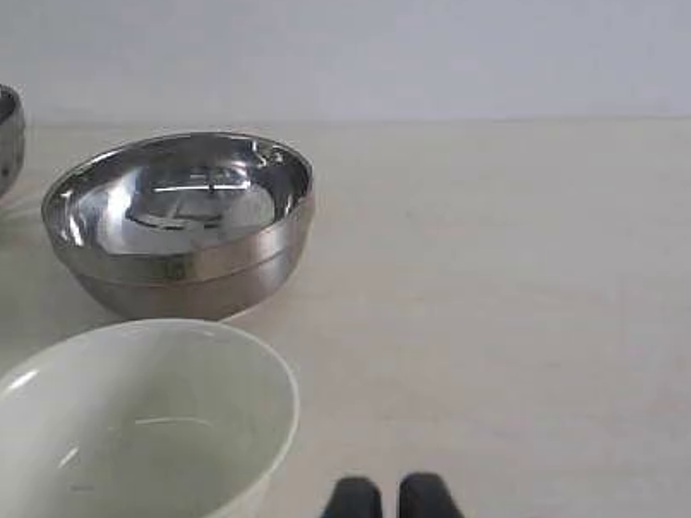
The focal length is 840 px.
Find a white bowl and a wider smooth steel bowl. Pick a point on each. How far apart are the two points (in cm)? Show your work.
White bowl: at (124, 445), depth ≈ 38.3 cm
Wider smooth steel bowl: at (182, 218), depth ≈ 49.9 cm
Difference across the image ≈ 11.5 cm
Depth difference = 49.9 − 38.3 = 11.6 cm
Straight-line distance = √(difference across the image² + depth difference²) = √(11.5² + 11.6²) = 16.3 cm
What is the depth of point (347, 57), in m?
0.639
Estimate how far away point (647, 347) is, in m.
0.430
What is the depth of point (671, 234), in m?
0.522
